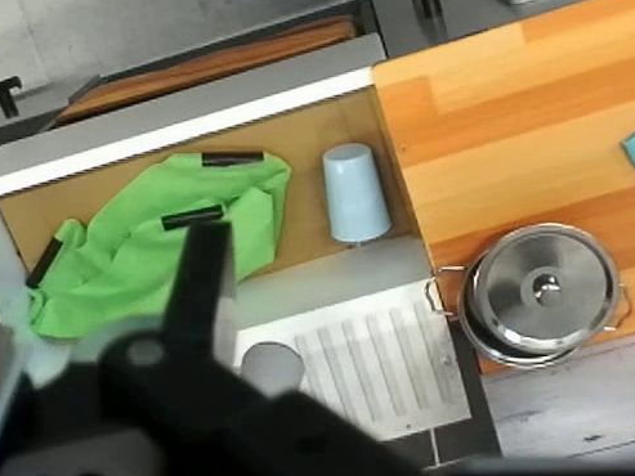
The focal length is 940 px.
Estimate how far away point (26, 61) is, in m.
1.274
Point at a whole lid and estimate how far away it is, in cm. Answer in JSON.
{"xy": [544, 284], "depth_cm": 65.5}
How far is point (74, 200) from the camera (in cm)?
82.3
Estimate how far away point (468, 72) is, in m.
0.643
